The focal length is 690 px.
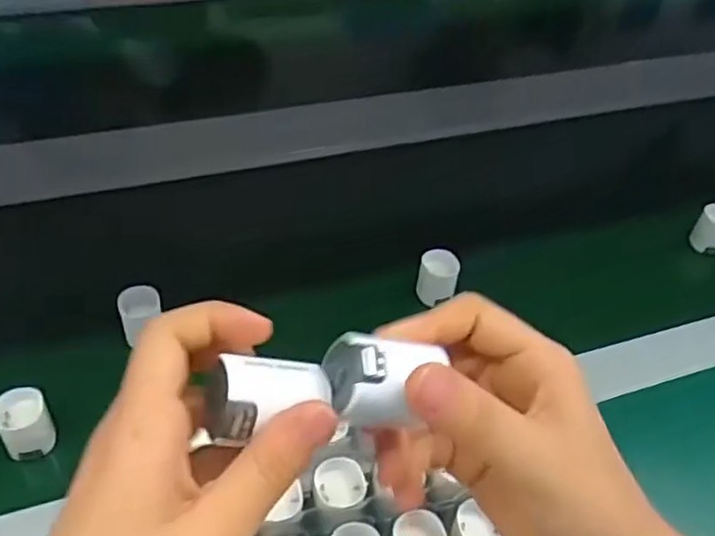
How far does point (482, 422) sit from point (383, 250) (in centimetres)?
73.8

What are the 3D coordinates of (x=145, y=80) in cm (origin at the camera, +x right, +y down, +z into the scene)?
(-32.8, -28.9, 105.8)

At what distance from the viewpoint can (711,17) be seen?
158.2cm

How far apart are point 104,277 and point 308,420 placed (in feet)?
2.760

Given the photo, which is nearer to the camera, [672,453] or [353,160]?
[672,453]

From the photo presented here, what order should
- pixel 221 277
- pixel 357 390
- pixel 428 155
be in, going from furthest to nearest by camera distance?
1. pixel 221 277
2. pixel 428 155
3. pixel 357 390

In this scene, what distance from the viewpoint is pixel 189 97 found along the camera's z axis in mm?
1089

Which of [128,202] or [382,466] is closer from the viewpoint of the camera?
[382,466]

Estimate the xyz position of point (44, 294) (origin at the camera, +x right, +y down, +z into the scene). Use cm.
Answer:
(-44.6, 3.7, 97.7)

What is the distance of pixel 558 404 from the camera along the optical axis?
0.801ft

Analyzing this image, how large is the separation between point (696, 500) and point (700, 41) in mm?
1412

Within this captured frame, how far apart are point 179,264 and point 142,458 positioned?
0.822 meters

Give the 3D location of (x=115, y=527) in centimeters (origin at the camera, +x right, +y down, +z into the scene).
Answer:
(-6.6, 7.1, 18.8)

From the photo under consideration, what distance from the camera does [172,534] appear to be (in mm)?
193

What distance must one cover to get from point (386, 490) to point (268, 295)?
30.08 inches

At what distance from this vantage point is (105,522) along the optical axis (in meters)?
0.189

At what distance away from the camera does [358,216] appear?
37.55 inches

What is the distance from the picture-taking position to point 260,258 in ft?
3.257

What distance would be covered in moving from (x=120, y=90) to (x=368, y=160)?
419 millimetres

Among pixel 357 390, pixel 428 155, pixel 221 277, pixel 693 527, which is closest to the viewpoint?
pixel 357 390

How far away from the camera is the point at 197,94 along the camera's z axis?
109.1 cm

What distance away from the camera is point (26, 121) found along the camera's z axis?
3.291 feet

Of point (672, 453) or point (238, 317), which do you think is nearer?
point (238, 317)
